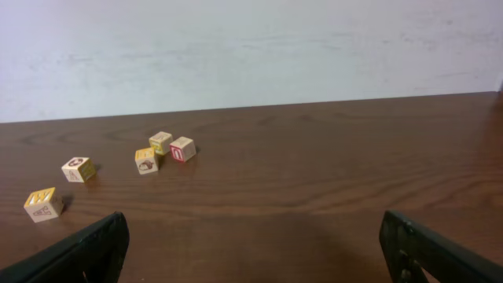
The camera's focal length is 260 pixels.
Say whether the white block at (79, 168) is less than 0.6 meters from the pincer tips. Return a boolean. true
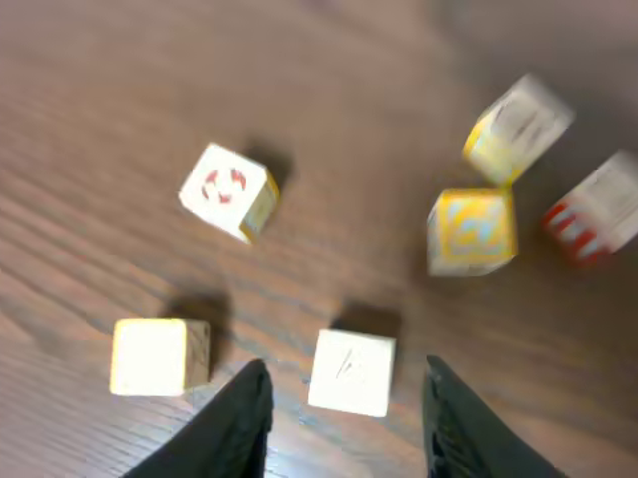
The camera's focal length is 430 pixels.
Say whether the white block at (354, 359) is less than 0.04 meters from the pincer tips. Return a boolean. false
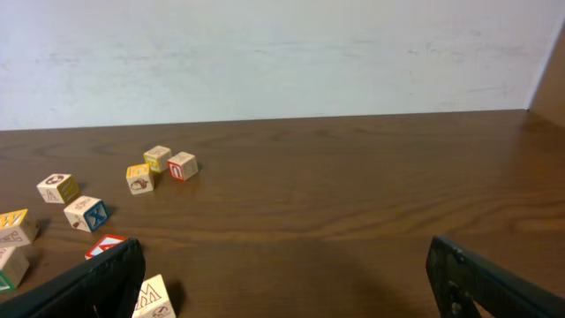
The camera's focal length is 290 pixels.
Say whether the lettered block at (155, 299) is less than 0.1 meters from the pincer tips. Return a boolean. false
